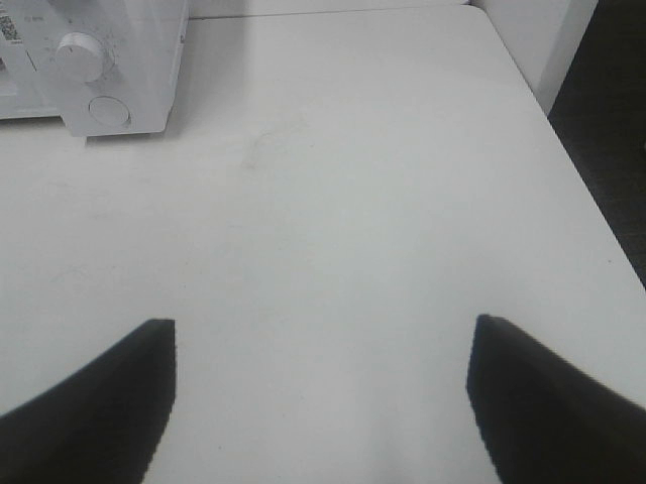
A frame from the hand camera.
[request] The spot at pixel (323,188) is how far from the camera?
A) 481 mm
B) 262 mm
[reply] A
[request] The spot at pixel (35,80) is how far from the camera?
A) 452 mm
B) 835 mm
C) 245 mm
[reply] A
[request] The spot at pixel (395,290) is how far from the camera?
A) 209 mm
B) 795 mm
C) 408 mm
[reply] C
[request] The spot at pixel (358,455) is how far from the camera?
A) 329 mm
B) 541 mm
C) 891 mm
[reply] A
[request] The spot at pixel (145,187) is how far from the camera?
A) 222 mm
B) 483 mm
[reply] B
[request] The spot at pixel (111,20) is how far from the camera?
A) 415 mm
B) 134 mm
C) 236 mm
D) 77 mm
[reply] A
